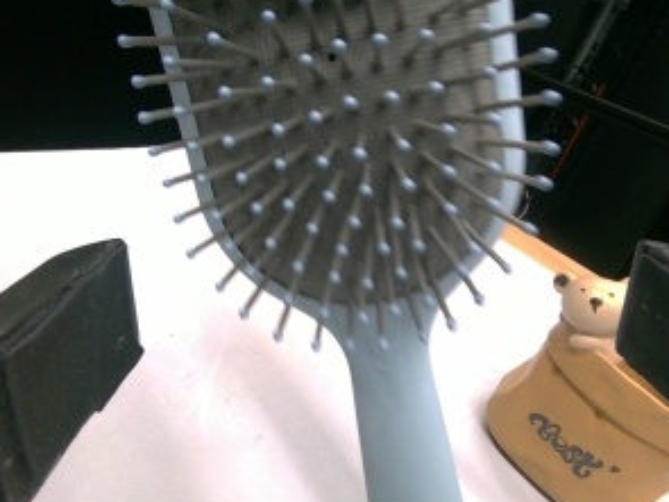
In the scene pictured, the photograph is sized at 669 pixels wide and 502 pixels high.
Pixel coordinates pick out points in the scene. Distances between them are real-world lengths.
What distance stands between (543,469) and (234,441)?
140mm

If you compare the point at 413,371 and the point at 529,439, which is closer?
the point at 413,371

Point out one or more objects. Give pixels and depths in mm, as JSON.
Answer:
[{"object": "small tan pot", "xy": [581, 437], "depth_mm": 211}]

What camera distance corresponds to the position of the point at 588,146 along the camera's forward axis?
5.609ft

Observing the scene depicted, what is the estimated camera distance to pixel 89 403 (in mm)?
75

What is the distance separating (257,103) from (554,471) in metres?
0.212

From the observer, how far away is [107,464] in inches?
7.55

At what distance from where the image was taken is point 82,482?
184 mm

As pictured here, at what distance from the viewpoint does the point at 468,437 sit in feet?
0.825

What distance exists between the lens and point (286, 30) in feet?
0.302

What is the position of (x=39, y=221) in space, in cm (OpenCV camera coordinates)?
(-18.6, -1.9, 30.9)

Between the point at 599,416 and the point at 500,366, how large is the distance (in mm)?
102

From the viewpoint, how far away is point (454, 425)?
256 millimetres

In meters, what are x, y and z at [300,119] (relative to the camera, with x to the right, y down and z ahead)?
(-0.007, -0.026, 0.097)

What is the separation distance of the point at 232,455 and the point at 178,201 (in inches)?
8.54

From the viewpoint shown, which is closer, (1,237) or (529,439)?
(529,439)

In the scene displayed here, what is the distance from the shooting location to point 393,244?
0.335ft

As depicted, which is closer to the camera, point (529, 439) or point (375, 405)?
point (375, 405)
